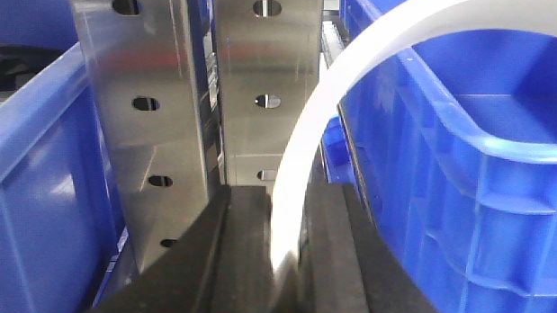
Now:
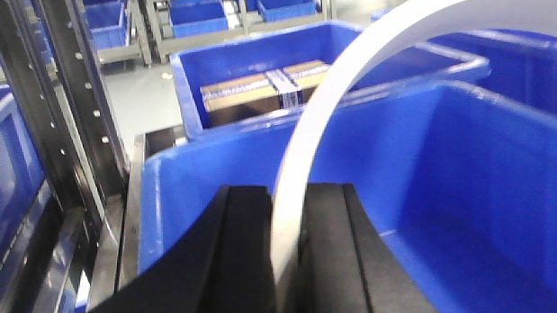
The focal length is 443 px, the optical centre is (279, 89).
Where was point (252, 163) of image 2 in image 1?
hidden
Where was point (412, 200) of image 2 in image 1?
[534, 76]
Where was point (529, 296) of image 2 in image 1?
out of view
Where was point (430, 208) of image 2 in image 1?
[548, 86]
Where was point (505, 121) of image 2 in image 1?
out of view
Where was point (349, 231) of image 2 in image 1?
on the gripper
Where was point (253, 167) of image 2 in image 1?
hidden
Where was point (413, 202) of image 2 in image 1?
[534, 78]
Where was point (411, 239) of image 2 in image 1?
[525, 103]
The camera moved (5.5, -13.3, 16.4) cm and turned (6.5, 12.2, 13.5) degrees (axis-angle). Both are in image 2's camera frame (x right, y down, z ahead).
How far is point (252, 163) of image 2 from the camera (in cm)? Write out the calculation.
Same point in image 1: hidden, so can't triangulate
Depth ≈ 42.8 cm
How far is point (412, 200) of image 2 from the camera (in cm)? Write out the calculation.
Same point in image 1: (534, 76)
Lens distortion: small
With the camera's turn undone = (534, 76) rotated by (-6.5, -12.2, -13.5) degrees = (417, 82)
Parallax in y = 82 − 200 = -118 px
Pixels from centre = 82 − 89 = -7 px
Depth = (focal length × move down − pixels from centre × move ahead) / parallax = (443 × (-13.3) − (-7) × 16.4) / (-118) = (-5891.9 − (-114.8)) / (-118) = -5777.1 / (-118) = 49.0 cm
